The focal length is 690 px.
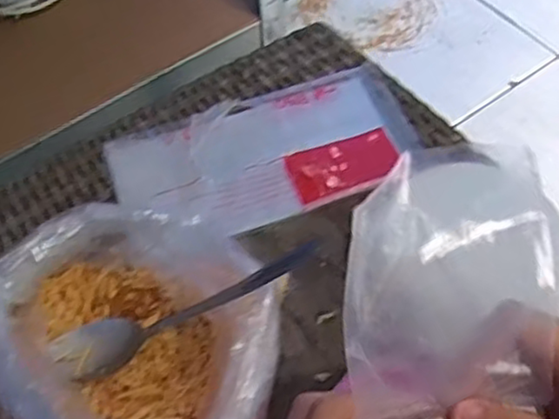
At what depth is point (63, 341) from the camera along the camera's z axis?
0.39m

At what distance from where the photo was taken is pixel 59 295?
1.323 feet

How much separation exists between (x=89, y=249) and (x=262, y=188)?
151 mm

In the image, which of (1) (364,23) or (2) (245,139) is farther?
(1) (364,23)

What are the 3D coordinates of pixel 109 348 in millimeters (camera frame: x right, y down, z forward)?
(-93, 76, 381)

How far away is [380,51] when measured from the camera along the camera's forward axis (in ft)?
3.80

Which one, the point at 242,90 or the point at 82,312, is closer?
the point at 82,312

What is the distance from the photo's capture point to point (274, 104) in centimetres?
52.6

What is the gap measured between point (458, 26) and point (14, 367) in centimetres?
101.5

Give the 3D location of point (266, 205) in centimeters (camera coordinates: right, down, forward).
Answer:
(-0.9, -0.3, 48.5)

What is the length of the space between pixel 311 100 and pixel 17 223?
0.766 feet

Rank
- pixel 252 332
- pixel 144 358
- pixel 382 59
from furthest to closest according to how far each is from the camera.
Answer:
pixel 382 59 → pixel 144 358 → pixel 252 332

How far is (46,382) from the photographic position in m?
0.32

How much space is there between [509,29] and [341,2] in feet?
0.94

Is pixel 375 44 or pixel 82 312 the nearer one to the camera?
pixel 82 312

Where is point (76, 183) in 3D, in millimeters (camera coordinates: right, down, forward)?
(-148, -19, 507)

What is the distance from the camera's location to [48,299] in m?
0.40

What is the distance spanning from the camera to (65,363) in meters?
0.39

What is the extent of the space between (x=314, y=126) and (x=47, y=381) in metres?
0.28

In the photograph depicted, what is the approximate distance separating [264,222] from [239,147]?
66 millimetres

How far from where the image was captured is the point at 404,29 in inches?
46.02

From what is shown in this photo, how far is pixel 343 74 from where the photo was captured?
54.5cm

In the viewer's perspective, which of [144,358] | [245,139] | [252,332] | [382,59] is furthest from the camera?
[382,59]
